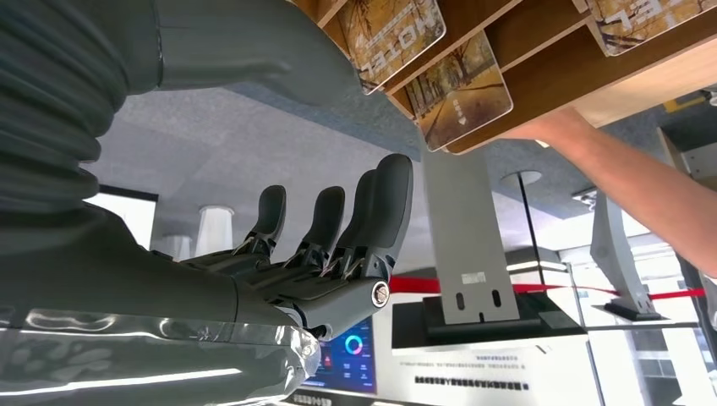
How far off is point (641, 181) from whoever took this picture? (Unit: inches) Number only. 12.9
